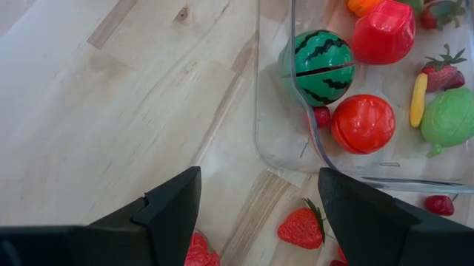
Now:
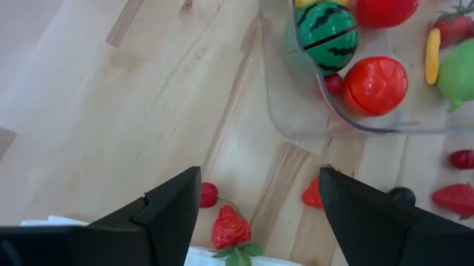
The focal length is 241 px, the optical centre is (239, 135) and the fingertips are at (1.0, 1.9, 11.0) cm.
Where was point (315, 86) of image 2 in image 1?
[304, 116]
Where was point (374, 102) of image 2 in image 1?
[360, 140]
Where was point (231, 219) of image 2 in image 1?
[200, 250]
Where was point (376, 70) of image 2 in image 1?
[366, 109]
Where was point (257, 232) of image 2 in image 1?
[227, 264]
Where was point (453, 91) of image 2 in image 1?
[435, 137]
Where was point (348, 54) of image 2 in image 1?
[342, 88]
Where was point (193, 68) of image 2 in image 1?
[180, 82]
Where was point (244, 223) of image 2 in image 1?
[213, 256]
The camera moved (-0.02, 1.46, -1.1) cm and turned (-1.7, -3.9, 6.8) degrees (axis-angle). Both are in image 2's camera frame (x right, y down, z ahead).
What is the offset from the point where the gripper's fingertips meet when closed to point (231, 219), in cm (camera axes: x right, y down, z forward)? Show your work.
Same point in image 1: (200, 250)
Lens distortion: small
With the camera's turn undone = (200, 250) rotated by (1.7, 3.9, -6.8) degrees = (230, 243)
Shift in y = 243 − 219 = 24 px
Pixels from centre = 243 − 135 = 108 px
Depth = (focal length × move down − pixels from centre × move ahead) ÷ shift = (241 × 1.46 − 108 × (-1.1)) ÷ 24 = (351.86 − (-118.8)) ÷ 24 = 470.66 ÷ 24 = 19.6 cm
Right of the camera = (x − centre x) × depth ÷ focal length = (231 − 239) × 19.6 ÷ 241 = -0.7 cm
Down from the camera = (y − centre y) × depth ÷ focal length = (219 − 135) × 19.6 ÷ 241 = 6.8 cm
Offset = (right, down, depth) − fingertips = (-0.7, 6.8, 19.6) − (1.0, 1.9, 11.0) = (-1.7, 4.9, 8.6) cm
Would closing now pinch that exact spot? no
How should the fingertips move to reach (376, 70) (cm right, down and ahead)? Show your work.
Same point in image 1: (366, 109)
Lens distortion: small
With the camera's turn undone = (366, 109) rotated by (1.7, 3.9, -6.8) degrees = (384, 84)
Shift in y = 84 − 70 = 14 px
Pixels from centre = 84 − 135 = -51 px
Depth = (focal length × move down − pixels from centre × move ahead) ÷ shift = (241 × 1.46 − (-51) × (-1.1)) ÷ 14 = (351.86 − 56.1) ÷ 14 = 295.76 ÷ 14 = 21.1 cm
Right of the camera ≈ 12.2 cm
Down from the camera ≈ -5.8 cm
Offset = (right, down, depth) − fingertips = (12.2, -5.8, 21.1) − (1.0, 1.9, 11.0) = (11.2, -7.7, 10.1) cm
Would closing now pinch that exact spot? no
